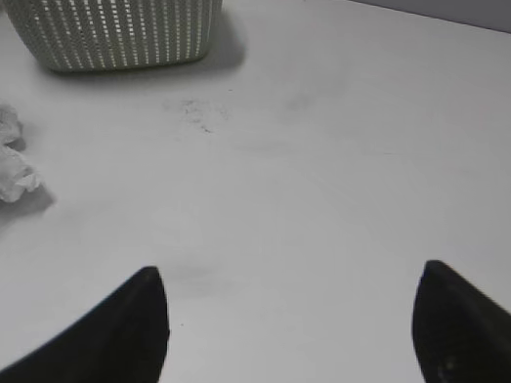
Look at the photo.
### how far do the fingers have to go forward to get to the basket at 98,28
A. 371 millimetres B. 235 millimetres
A

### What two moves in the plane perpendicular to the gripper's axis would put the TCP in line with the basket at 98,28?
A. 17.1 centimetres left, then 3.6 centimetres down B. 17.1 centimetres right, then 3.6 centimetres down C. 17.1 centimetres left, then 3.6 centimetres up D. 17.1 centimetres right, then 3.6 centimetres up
C

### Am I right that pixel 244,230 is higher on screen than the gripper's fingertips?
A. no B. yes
B

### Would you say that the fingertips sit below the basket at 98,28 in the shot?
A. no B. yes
B

